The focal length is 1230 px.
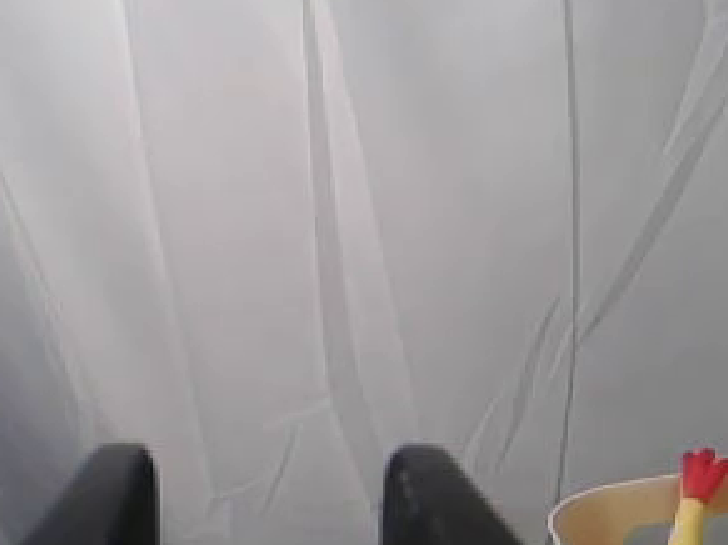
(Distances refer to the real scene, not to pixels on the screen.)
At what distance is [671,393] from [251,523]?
0.304 m

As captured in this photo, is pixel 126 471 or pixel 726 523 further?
pixel 726 523

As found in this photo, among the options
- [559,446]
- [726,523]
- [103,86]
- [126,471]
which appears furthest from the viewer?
[559,446]

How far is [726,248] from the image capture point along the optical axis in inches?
32.68

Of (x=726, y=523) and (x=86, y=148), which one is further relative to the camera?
(x=86, y=148)

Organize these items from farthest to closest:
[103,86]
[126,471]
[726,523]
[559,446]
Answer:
1. [559,446]
2. [103,86]
3. [726,523]
4. [126,471]

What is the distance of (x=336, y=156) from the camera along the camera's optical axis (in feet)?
2.648

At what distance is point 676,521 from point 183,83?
39.9cm

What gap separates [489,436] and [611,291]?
13.0 cm

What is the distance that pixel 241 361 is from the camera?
2.792 feet

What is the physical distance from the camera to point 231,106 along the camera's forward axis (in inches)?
31.46

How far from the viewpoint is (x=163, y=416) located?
0.868 metres

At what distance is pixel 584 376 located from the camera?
851 mm

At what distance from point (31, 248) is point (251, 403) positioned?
7.37 inches

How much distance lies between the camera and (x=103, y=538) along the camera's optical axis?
0.095 metres

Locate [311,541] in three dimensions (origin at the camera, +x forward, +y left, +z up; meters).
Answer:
(0.889, 0.038, -0.191)

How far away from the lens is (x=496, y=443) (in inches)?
33.99

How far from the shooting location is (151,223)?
82.5 centimetres

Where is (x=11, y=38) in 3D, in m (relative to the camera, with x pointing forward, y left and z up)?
(0.796, 0.234, 0.155)

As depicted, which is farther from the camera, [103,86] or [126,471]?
[103,86]

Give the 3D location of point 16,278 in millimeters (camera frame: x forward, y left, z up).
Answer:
(850, 244, -5)

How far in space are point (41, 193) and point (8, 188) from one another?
0.023 m

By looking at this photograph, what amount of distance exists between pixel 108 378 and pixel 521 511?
0.989ft
